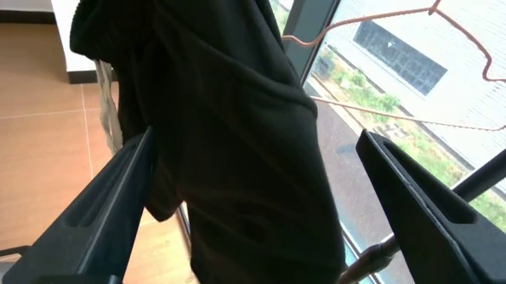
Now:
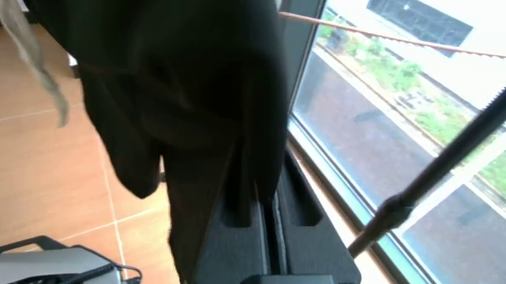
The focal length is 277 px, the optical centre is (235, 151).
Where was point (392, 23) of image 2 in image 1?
[376, 58]
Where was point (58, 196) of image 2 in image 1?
[44, 203]
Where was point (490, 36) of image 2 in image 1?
[458, 82]
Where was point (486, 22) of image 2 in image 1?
[455, 69]
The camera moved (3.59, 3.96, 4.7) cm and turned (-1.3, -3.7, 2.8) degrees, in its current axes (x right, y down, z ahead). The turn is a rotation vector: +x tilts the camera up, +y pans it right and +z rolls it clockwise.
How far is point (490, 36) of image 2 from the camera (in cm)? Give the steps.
In image 1: (458, 82)
Lens distortion: small
With the camera's turn undone = (458, 82) rotated by (1.3, 3.7, -2.8) degrees = (487, 59)
Disparity in y = 59 − 36 = 23 px
Pixels from centre = 59 − 151 = -92 px
Depth = (focal length × move down − pixels from centre × move ahead) / disparity = (277 × 3.96 − (-92) × 4.7) / 23 = (1096.92 − (-432.4)) / 23 = 1529.32 / 23 = 66.5 cm
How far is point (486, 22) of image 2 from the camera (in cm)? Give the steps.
In image 1: (455, 69)
Lens distortion: too large to triangulate
Estimated depth ≈ 66.2 cm
